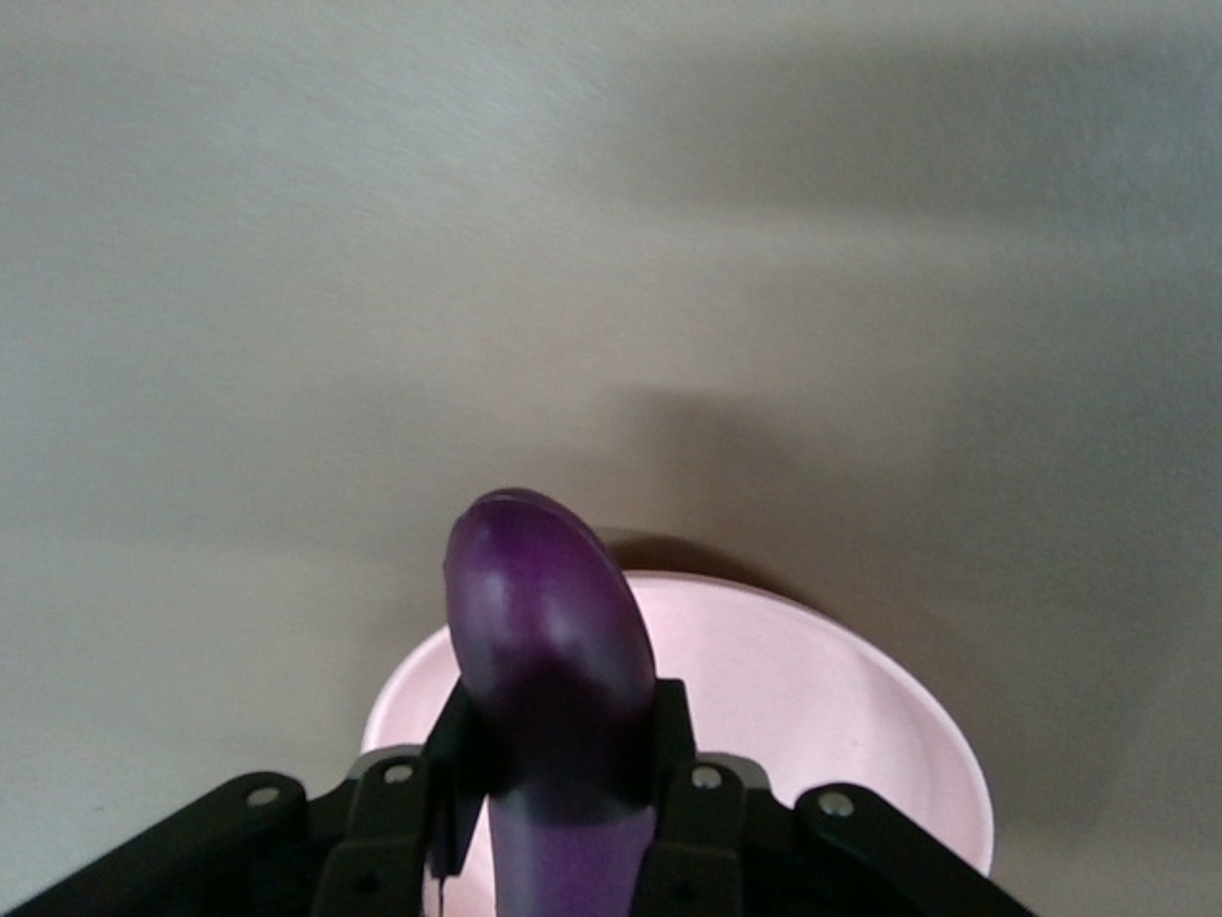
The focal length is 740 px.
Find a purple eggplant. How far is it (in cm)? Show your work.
Pixel: (554, 650)
Edges: (484, 716), (653, 688)
Size in pixels = √((653 − 484)² + (716 − 688)²) = 171 px
Physical size ≈ 3.1 cm
Depth = focal length × physical size ÷ size in pixels = 740 × 3.1 ÷ 171 = 13.4 cm
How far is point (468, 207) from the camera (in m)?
0.191
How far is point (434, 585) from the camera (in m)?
0.242
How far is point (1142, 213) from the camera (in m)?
0.169
